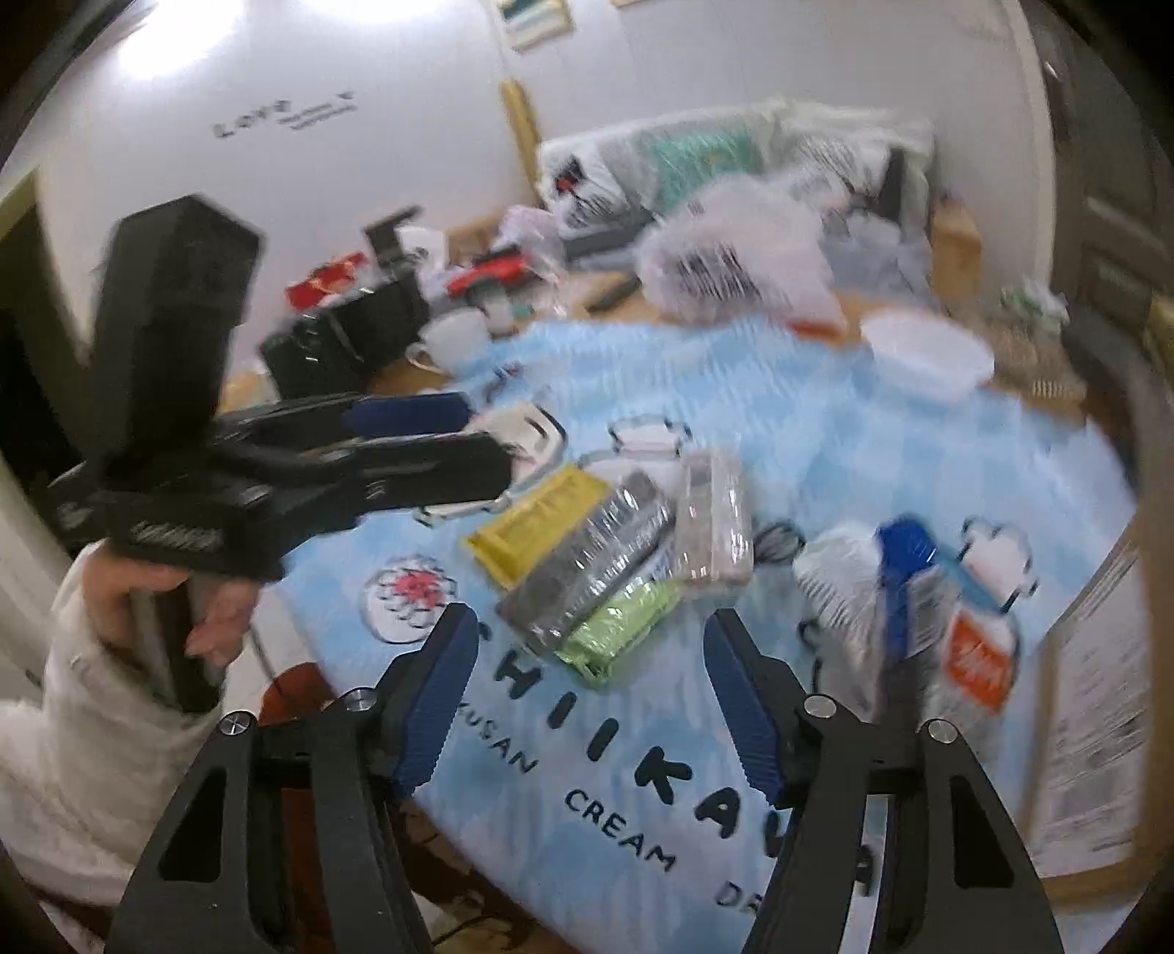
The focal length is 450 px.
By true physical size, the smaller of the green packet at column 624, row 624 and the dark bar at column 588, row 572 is the green packet.
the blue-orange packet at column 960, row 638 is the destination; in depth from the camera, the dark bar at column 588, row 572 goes closer
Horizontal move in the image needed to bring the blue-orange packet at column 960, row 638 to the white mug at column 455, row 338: left.
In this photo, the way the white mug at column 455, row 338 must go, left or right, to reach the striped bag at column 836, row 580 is right.
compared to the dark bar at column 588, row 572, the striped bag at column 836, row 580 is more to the right in this shot.
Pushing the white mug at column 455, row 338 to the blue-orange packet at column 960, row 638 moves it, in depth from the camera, closer
